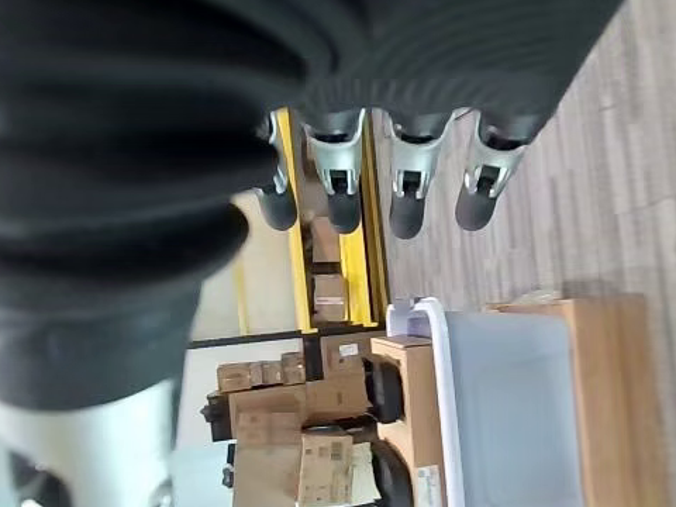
Estimate depth: the spot at (572, 244). No need to be exact.
46 inches
how far is it the spot at (534, 230) to the spot at (506, 234)
No need to be exact.
6 inches
Give the depth of the spot at (534, 230) relative to the camera. No need to be exact.
53 inches
For the spot at (176, 306) and the spot at (606, 431), whose distance to the camera is larger?
the spot at (606, 431)
Checking: how far is the spot at (272, 451) from my camera right now? No need to be exact.
80 inches
How far away from the viewer does the spot at (506, 234) sit? No need to be exact.
59 inches
Can you measure the spot at (90, 392) to the spot at (272, 451)? No need to be exact.
86 inches
I want to know how far the spot at (572, 244) is from the spot at (606, 431). No need to be exact.
20 inches
